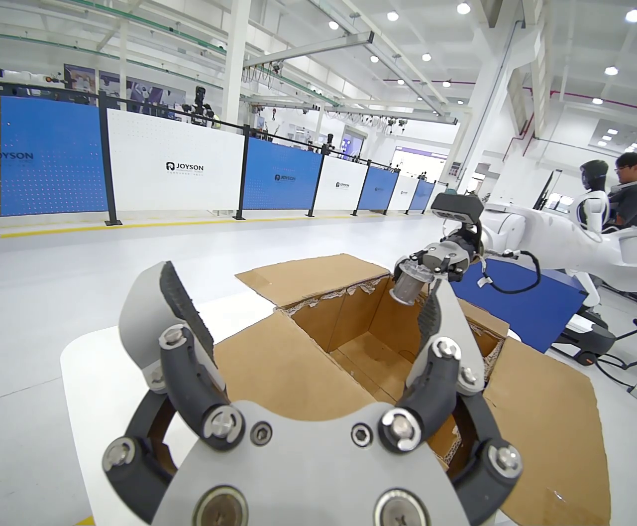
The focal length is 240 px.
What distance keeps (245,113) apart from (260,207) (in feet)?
21.812

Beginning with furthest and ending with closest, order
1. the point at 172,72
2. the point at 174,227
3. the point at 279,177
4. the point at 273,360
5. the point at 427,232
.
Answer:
the point at 172,72
the point at 427,232
the point at 279,177
the point at 174,227
the point at 273,360

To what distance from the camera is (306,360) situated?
25.2cm

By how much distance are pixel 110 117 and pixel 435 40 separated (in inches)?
335.80

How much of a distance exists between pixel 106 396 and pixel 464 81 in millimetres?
11522

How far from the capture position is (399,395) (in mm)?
421

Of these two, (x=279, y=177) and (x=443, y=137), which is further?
(x=443, y=137)

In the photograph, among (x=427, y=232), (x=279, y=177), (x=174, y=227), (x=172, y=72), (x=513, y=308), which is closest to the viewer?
(x=513, y=308)

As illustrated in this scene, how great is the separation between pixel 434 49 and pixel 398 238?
6.624 meters

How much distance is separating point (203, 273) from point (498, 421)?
77.95 inches

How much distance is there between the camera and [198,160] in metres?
2.598

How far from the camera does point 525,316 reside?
3.469ft

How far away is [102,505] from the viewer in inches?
8.23

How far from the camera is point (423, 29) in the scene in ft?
19.276

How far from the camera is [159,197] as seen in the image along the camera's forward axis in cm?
250.1

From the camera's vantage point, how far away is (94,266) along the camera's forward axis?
1644 millimetres

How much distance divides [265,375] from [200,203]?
3.035m

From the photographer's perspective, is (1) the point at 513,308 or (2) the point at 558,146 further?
(2) the point at 558,146

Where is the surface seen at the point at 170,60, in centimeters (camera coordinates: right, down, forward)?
(-435.7, -652.0, 695.7)

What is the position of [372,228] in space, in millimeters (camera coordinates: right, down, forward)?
(1228, -807, 4677)

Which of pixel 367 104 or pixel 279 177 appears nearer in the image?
pixel 279 177

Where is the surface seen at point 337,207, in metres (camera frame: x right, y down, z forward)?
(0.538, -1.212, 4.700)

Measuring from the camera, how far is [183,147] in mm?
2443
